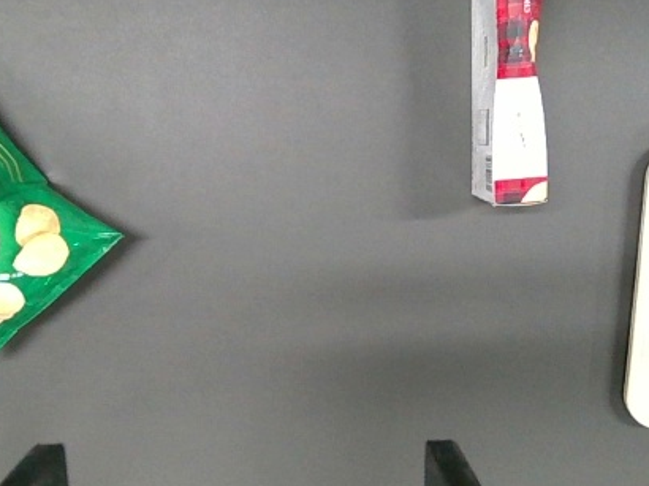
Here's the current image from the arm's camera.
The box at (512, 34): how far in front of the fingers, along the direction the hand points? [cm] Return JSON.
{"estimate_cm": 29.4}
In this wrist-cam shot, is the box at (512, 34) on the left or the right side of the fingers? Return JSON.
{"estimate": "right"}
